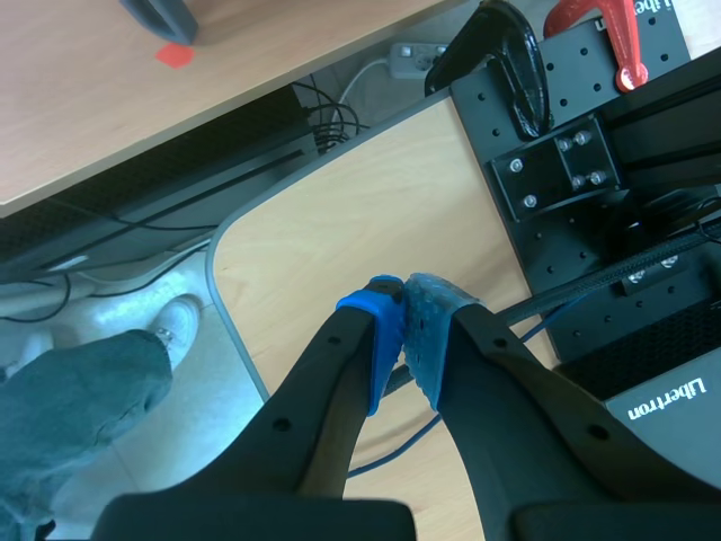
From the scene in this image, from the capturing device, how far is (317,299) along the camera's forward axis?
36.2cm

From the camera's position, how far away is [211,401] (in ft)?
3.612

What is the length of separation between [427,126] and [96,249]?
0.543 metres

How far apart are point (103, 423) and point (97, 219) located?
459 millimetres

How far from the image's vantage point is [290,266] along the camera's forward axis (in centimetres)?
35.7

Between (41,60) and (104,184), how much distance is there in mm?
168

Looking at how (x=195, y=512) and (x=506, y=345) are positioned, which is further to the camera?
(x=506, y=345)

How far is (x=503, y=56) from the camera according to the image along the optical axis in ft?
1.113

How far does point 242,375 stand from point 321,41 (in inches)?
35.59

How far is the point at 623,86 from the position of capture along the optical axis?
34.6cm

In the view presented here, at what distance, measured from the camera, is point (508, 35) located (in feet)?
1.063

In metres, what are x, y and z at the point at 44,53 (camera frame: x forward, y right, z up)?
(0.344, -0.251, 0.177)

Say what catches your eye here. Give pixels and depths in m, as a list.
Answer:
- leg [69,406]: 0.729 m

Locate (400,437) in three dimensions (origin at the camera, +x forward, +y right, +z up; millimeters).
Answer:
(378, 31, -136)

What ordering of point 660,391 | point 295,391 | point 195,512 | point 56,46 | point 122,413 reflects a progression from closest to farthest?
point 195,512, point 295,391, point 660,391, point 56,46, point 122,413

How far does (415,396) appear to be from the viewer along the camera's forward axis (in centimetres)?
37.5

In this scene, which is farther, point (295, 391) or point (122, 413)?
point (122, 413)

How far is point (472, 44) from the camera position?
368 mm
